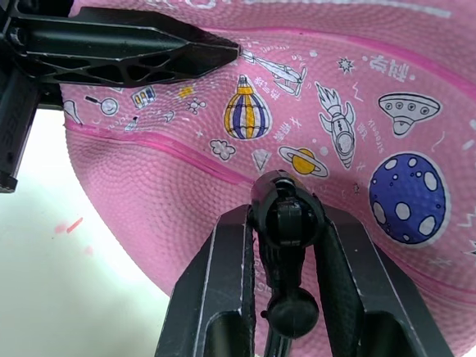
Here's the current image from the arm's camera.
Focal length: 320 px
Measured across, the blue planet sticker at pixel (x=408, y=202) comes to 2 cm.
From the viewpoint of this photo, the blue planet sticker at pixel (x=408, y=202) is 9 cm away.
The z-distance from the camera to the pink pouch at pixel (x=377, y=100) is 9 cm.
